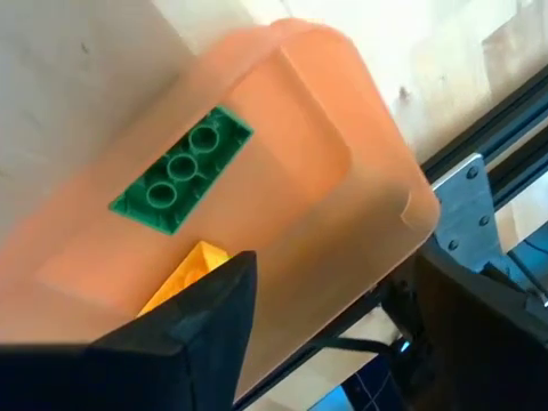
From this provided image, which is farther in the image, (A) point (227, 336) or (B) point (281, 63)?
(B) point (281, 63)

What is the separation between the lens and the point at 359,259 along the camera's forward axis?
0.225m

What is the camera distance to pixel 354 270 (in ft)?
0.720

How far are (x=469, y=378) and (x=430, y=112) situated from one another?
18.6 cm

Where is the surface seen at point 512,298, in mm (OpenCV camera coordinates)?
(47, 18, 69)

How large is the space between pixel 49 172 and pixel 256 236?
0.110 meters

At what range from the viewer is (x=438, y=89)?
220 mm

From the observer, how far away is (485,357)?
0.073 metres

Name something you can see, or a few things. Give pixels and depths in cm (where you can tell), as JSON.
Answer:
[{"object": "yellow block", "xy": [188, 274]}, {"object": "green block", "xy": [180, 169], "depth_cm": 16.9}, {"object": "orange bin", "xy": [400, 217], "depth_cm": 22.2}]

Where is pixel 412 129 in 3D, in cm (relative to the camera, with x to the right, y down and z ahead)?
(8.9, -4.9, 23.0)

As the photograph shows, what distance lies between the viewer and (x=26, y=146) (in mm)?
164

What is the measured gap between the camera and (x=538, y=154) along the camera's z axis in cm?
26.5

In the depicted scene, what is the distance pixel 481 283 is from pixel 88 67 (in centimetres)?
16.0

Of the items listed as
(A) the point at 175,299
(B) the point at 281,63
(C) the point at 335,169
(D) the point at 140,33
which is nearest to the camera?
(A) the point at 175,299

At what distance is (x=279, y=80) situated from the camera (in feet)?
0.600

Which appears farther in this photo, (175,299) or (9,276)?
(9,276)

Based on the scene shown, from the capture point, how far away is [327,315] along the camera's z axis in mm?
201

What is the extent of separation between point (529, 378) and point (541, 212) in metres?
0.354
